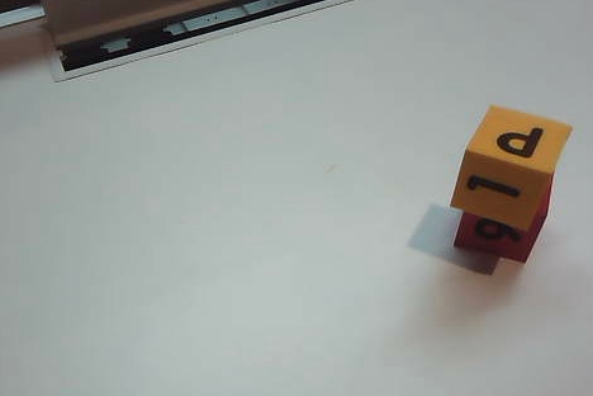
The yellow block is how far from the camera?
352 millimeters
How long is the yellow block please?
69 millimeters
